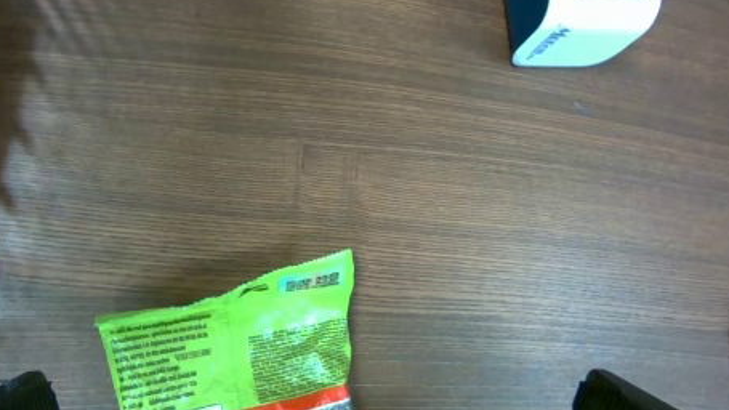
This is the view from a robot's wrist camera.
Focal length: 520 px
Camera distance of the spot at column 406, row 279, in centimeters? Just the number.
34.2
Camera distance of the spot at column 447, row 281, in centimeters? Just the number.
35.2
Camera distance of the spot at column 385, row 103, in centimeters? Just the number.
35.6
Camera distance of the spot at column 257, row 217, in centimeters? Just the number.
31.5
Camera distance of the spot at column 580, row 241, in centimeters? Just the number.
39.3
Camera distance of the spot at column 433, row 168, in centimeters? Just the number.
36.1
